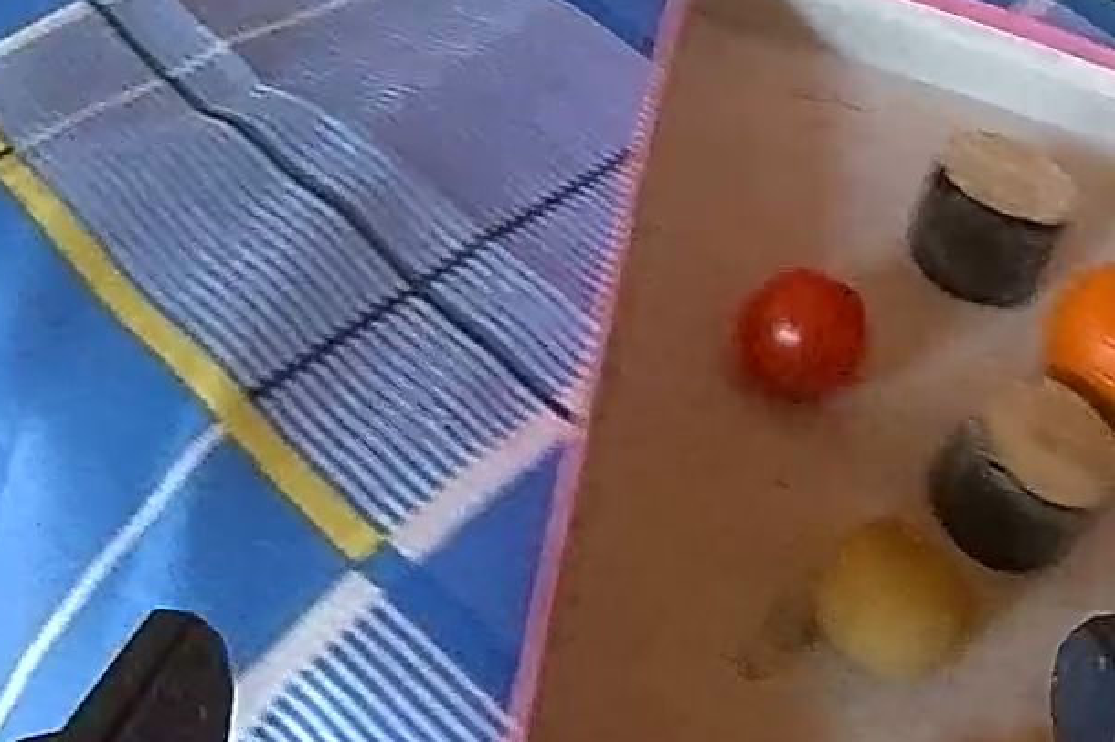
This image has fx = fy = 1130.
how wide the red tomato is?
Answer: 2.4cm.
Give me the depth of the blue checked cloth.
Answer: 24.5cm.
